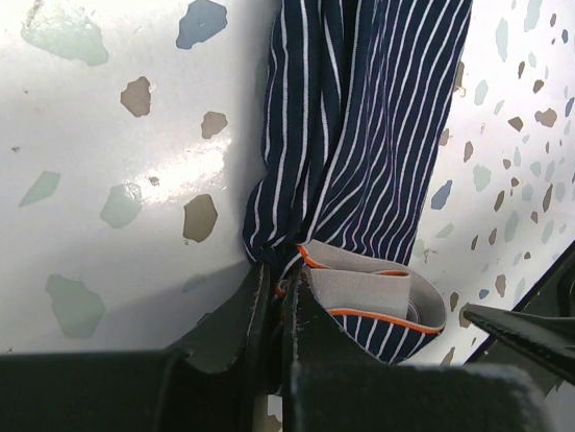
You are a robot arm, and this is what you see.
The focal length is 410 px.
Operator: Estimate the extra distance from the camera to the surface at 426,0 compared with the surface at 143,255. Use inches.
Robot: 1.1 inches behind.
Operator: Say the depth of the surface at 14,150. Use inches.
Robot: 4.1 inches or so.
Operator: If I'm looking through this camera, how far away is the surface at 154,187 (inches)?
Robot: 4.9 inches or so.
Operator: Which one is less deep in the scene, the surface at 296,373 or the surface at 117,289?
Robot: The surface at 296,373 is nearer.
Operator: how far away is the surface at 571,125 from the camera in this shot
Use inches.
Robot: Looks like 11.1 inches.
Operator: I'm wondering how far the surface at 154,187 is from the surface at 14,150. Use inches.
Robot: Best guess: 1.4 inches.
